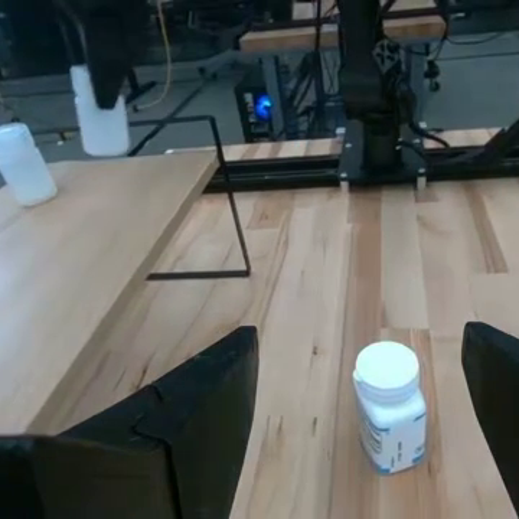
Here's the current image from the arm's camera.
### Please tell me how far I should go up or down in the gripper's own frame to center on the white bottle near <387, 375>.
Down by 106 mm

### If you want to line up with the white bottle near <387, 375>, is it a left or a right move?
Right

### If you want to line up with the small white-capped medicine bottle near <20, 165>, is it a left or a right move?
Left

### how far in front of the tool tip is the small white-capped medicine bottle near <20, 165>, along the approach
280 mm

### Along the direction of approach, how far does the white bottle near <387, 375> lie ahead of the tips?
149 mm

